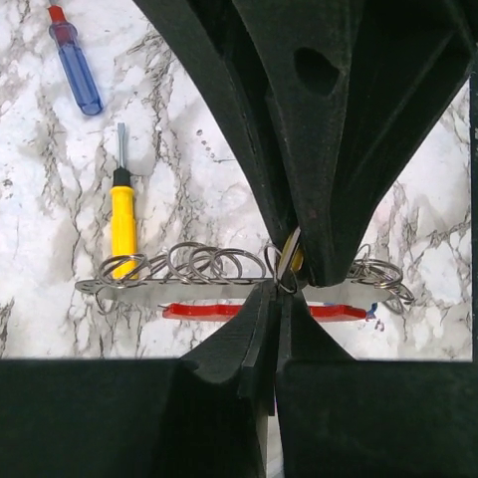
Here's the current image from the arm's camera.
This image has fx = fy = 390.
> Which image direction, right or left, takes a centred tool toward the blue-and-red screwdriver at pixel <76, 62>?
left
> If you covered the right half of this photo with your hand, would most of the blue-and-red screwdriver at pixel <76, 62> still be visible?
yes
